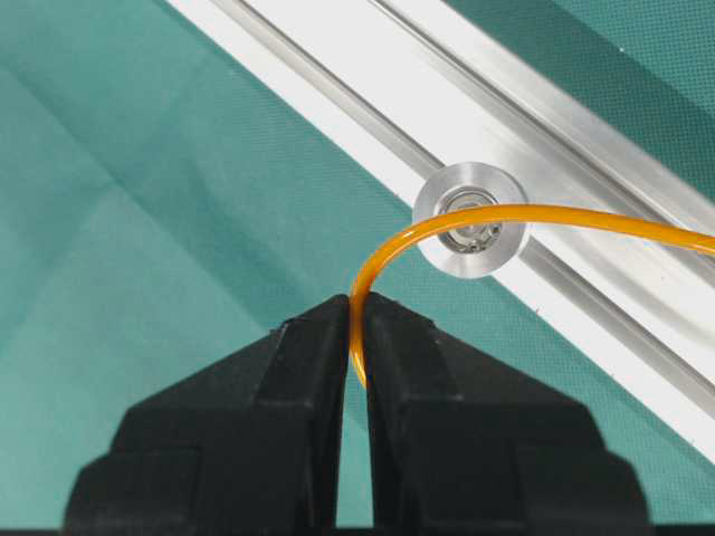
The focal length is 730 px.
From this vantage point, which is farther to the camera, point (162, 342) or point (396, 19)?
point (162, 342)

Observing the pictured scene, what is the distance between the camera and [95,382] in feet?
1.16

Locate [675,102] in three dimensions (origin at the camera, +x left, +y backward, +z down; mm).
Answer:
(-109, -244, -60)

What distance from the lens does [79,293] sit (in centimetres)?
35.2

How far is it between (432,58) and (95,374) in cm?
22.1

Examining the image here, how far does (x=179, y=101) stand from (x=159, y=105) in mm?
11

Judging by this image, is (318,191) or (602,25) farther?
(318,191)

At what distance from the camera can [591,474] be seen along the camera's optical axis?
0.07 m

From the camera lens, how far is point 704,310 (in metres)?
0.23

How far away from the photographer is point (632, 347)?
233 millimetres

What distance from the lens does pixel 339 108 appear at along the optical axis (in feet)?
0.86

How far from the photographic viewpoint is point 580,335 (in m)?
0.24

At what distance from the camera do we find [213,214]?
1.047 feet

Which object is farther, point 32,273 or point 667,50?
point 32,273

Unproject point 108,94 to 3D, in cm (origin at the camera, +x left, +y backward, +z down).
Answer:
(11.2, -33.4, -8.5)

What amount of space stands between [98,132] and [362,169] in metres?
0.13

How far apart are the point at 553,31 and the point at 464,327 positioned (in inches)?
4.44

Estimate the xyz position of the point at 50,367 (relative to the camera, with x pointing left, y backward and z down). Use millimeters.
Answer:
(151, -363, 45)

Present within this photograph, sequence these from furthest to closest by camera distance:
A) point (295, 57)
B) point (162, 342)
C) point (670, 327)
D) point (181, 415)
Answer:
point (162, 342)
point (295, 57)
point (670, 327)
point (181, 415)

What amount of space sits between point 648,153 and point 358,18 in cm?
11.1

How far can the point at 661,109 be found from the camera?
9.68 inches

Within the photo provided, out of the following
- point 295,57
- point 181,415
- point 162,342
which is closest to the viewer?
point 181,415
